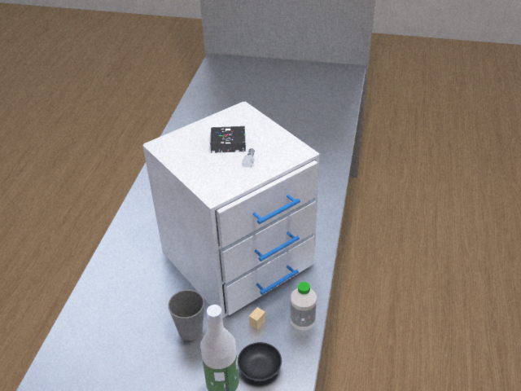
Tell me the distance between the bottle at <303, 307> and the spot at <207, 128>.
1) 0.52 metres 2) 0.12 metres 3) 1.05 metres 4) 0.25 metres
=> 1) 0.52 metres
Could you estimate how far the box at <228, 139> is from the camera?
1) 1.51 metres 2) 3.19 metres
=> 1) 1.51 metres
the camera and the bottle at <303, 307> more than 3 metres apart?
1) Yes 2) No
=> 2) No
